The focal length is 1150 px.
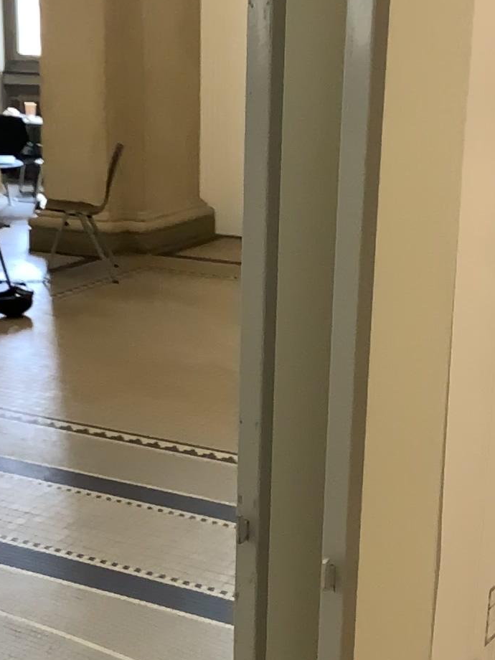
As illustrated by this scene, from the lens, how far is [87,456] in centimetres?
415

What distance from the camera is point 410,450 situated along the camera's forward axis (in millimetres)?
1071

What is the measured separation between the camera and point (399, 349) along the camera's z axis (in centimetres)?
100

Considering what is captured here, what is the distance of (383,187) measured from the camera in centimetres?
92

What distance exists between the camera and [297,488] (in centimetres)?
115

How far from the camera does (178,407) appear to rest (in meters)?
4.66

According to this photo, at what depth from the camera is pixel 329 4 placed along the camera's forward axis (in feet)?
3.40

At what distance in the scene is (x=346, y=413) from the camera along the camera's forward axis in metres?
0.95

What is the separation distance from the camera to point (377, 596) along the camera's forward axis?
107 centimetres

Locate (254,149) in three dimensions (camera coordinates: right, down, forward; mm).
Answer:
(6, -153, 986)

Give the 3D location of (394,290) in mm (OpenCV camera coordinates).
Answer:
(124, -34, 973)
